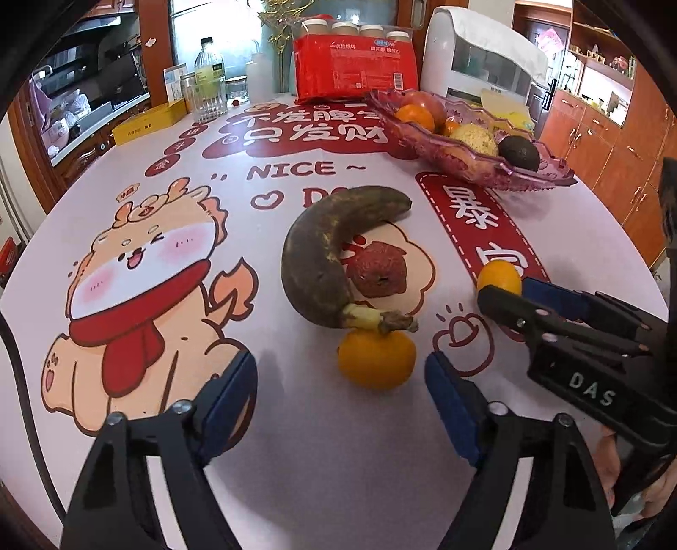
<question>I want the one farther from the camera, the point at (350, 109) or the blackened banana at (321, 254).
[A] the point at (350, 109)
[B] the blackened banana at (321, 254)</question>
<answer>A</answer>
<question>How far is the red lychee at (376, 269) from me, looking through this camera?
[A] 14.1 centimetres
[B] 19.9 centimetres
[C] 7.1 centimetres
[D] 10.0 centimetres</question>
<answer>A</answer>
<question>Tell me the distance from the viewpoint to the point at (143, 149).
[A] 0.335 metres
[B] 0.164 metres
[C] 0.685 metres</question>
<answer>A</answer>
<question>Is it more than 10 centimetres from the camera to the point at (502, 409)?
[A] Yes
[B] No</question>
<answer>B</answer>
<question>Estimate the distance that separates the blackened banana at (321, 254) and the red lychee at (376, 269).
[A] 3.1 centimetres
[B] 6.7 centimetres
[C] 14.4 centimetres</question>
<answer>A</answer>
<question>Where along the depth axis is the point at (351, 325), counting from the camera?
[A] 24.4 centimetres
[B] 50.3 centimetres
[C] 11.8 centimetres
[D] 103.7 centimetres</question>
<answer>C</answer>
